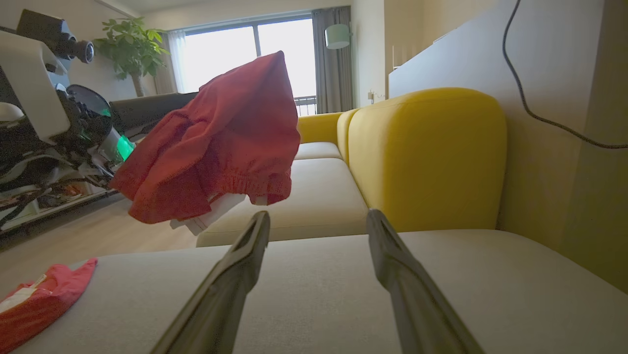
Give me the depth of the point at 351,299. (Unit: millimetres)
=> The point at 351,299 sits about 339 millimetres away.
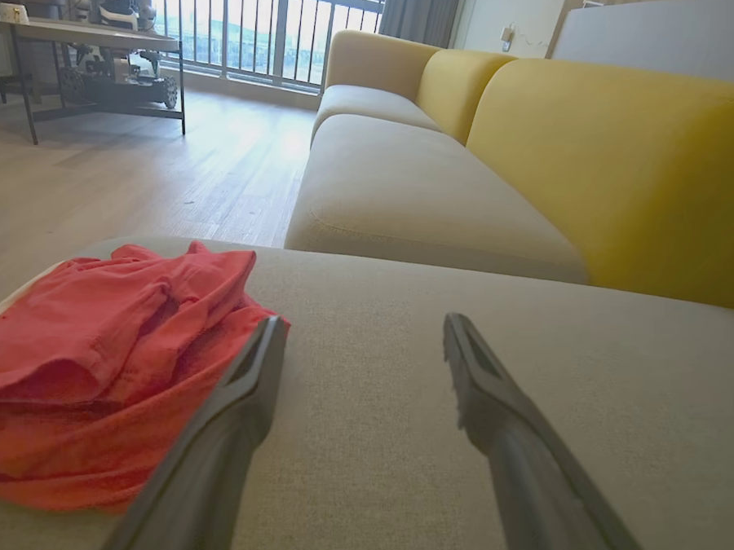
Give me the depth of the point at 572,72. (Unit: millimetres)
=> The point at 572,72 sits about 1060 millimetres away.
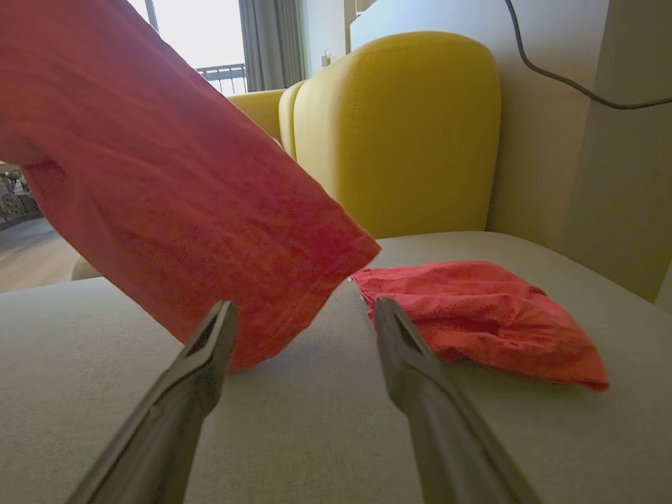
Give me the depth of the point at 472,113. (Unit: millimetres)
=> The point at 472,113 sits about 656 millimetres away.
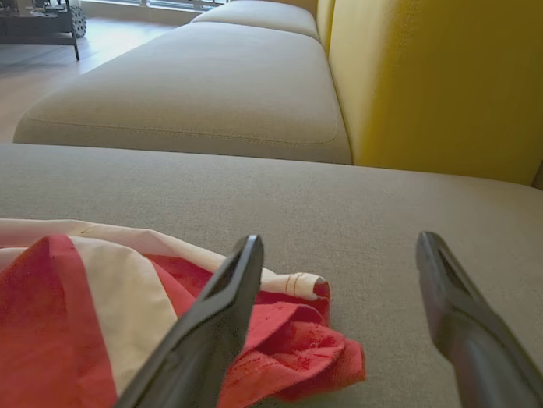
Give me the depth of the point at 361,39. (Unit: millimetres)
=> The point at 361,39 sits about 767 millimetres away.
